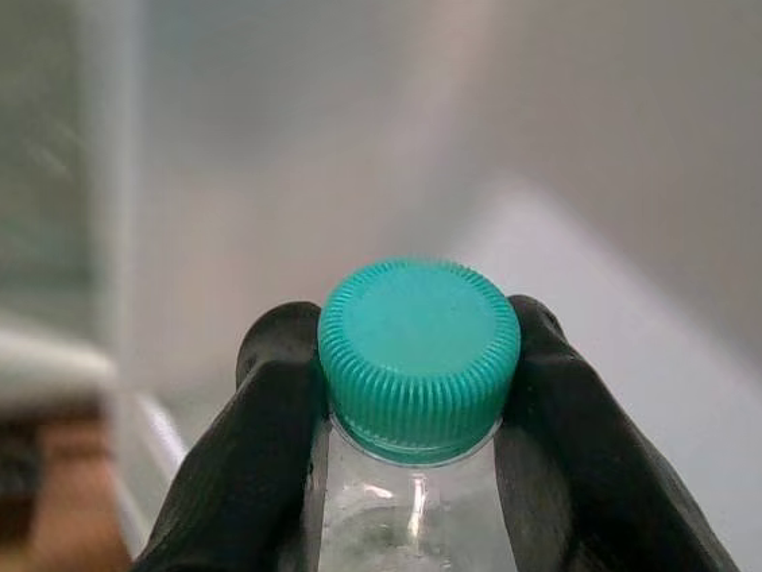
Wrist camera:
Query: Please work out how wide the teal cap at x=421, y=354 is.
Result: Looks like 27 mm.
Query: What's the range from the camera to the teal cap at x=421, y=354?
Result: 75 mm or so.
